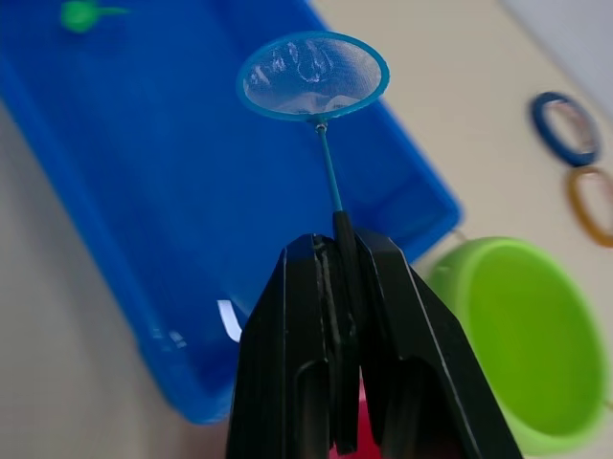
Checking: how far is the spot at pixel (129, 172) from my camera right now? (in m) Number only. 0.224
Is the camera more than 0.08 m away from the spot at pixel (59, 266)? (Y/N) Y
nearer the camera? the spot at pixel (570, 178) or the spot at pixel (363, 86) spot at pixel (363, 86)
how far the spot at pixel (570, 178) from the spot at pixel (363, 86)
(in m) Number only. 0.359
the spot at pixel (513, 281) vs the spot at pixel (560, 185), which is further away spot at pixel (560, 185)
